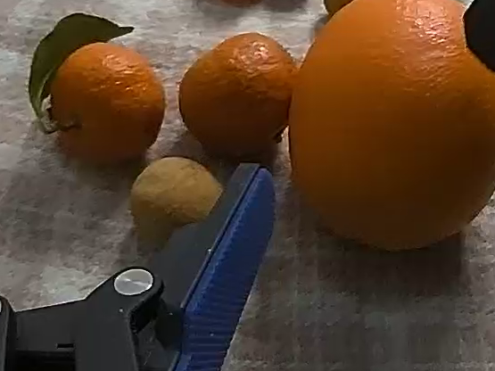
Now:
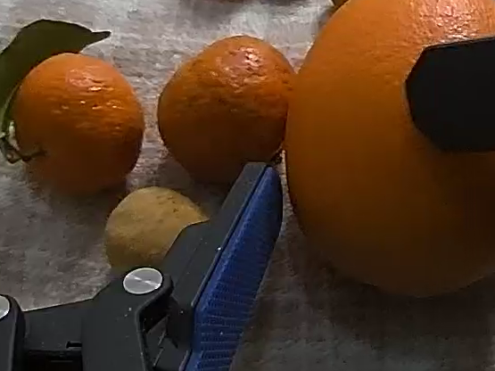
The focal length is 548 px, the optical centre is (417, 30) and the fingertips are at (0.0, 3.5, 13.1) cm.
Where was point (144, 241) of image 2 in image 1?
[167, 197]
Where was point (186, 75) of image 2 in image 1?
[207, 61]
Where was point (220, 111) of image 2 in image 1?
[237, 90]
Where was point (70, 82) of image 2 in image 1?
[107, 65]
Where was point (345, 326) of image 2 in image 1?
[330, 281]
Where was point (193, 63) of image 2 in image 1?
[212, 52]
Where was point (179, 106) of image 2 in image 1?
[201, 86]
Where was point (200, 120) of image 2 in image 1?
[219, 98]
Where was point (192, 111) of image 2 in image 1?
[212, 91]
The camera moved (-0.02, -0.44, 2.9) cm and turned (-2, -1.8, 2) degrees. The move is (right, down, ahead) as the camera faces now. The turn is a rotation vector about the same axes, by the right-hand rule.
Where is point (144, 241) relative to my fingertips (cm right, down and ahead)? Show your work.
In image 1: (167, 197)
Lens distortion: too large to triangulate
Depth ≈ 10.2 cm
Right of the camera ≈ -5.9 cm
Down from the camera ≈ 4.6 cm
From the fingertips = (right, down, depth) - fingertips = (-5.9, 4.6, 10.2) - (0.0, 3.5, 13.1) = (-5.9, 1.1, -2.9) cm
Between the fingers? no
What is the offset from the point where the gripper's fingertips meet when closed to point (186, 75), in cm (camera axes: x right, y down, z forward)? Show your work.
In image 1: (207, 61)
Lens distortion: significant, but it mostly cancels in the depth
Corrected for the turn = (207, 61) rotated by (2, 1.8, -2) degrees = (228, 49)
Disparity in x = 228 - 186 = 42 px
Pixels from centre = 228 - 417 = -189 px
Depth = (focal length × move right - pixels from centre × move ahead) / disparity = (548 × (-0.02) - (-189) × 2.9) / 42 = (-10.96 - (-548.1)) / 42 = 537.14 / 42 = 12.8 cm
Right of the camera ≈ -5.8 cm
Down from the camera ≈ 1.1 cm
From the fingertips = (right, down, depth) - fingertips = (-5.8, 1.1, 12.8) - (0.0, 3.5, 13.1) = (-5.8, -2.4, -0.3) cm
Between the fingers? no
